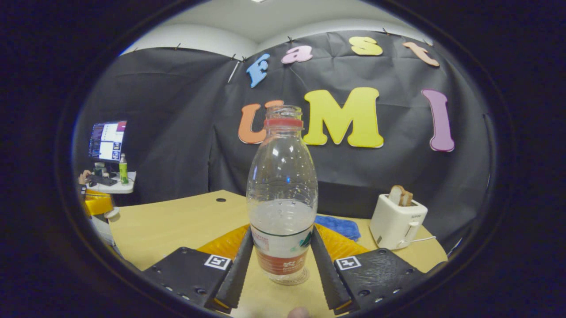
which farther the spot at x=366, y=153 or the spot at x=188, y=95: The spot at x=188, y=95.
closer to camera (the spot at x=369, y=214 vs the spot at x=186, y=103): The spot at x=369, y=214.
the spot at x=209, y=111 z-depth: 1051 millimeters.
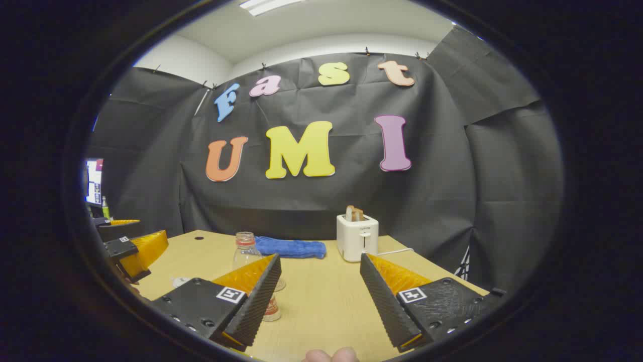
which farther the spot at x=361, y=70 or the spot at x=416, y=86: The spot at x=361, y=70.
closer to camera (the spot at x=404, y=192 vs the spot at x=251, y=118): The spot at x=404, y=192.
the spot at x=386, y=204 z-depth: 705 millimeters.
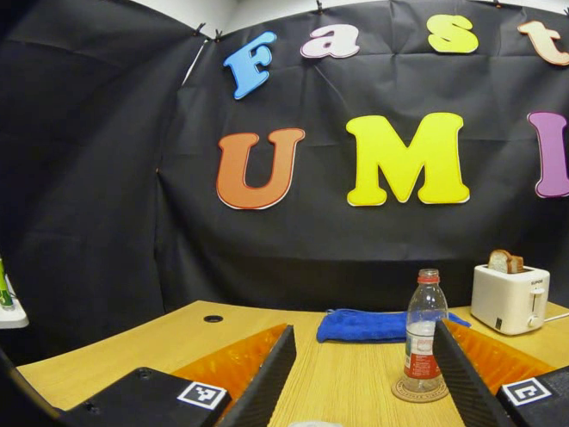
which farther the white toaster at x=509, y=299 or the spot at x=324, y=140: The spot at x=324, y=140.
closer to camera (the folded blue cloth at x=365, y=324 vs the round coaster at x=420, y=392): The round coaster.
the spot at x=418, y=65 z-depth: 690 millimeters.
